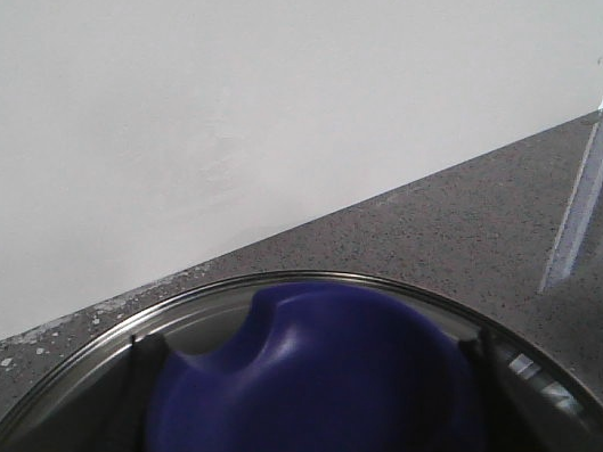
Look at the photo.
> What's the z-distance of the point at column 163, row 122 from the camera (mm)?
365 mm
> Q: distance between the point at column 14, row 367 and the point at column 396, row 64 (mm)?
351 mm
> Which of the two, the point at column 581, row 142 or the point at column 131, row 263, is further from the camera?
the point at column 581, row 142
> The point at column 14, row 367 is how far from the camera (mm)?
360 mm
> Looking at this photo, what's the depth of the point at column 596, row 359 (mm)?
357 mm
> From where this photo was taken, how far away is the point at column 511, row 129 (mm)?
580 mm
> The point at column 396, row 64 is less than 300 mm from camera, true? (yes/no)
no
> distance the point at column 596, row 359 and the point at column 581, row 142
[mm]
306 mm
